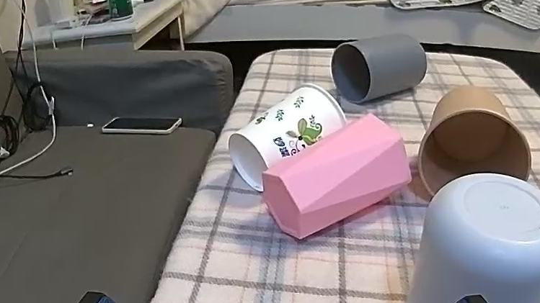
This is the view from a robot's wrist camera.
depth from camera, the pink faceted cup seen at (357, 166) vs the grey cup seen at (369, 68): closer
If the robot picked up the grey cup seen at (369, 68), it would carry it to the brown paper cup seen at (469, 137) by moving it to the right in the frame.
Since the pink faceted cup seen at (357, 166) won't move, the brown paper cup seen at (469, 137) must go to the left in the image to meet it.
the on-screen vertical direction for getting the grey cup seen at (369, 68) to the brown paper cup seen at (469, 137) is down
